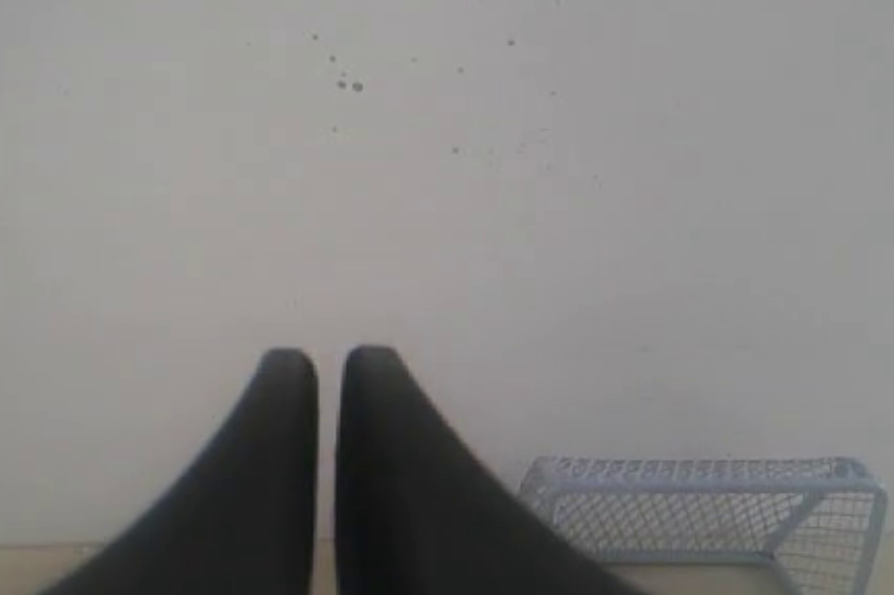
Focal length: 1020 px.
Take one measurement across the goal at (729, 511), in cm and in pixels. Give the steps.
Actual size ≈ 18.2 cm
Endpoints: (594, 458), (872, 567)
Apparent size = √((872 − 594)² + (567 − 458)²) = 299 px
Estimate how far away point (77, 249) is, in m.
0.615
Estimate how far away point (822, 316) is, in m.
0.674
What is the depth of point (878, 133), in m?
0.631
